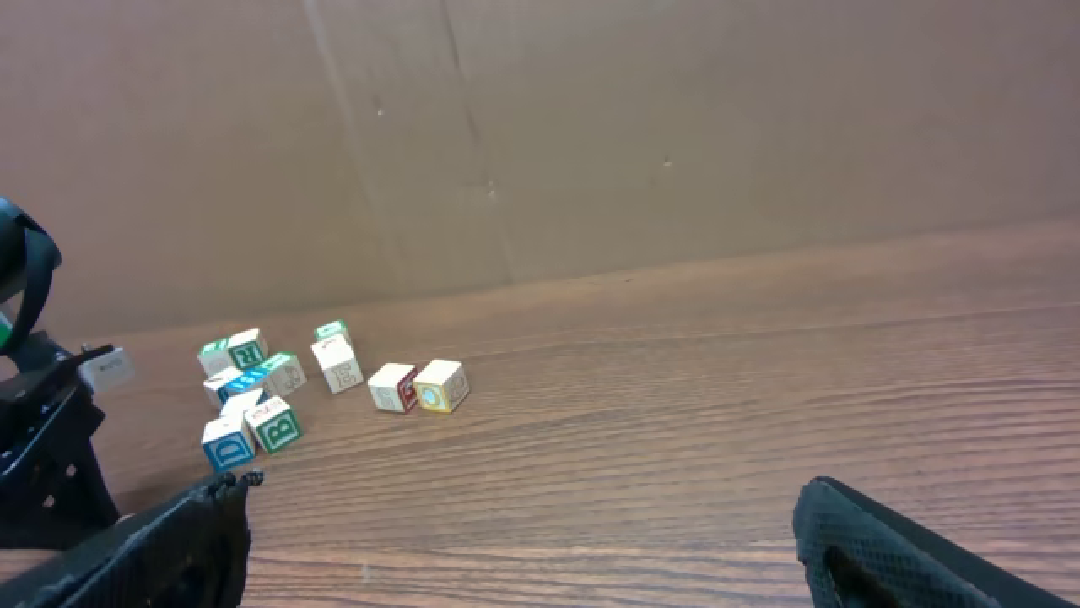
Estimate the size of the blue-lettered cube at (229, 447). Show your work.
Actual size ~ 4.0 cm
Edges: (219, 418), (235, 464)
Apparent size = sqrt((235 - 219)**2 + (464 - 418)**2) = 49 px
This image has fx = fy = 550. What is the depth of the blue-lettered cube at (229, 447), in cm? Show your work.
Depth = focal length * actual size / apparent size = 550 * 4.0 / 49 = 44.9 cm
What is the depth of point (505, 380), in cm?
46.9
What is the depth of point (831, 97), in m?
0.514
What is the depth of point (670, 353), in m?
0.454
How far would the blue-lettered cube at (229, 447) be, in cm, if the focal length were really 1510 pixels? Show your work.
Depth = focal length * actual size / apparent size = 1510 * 4.0 / 49 = 123.3 cm
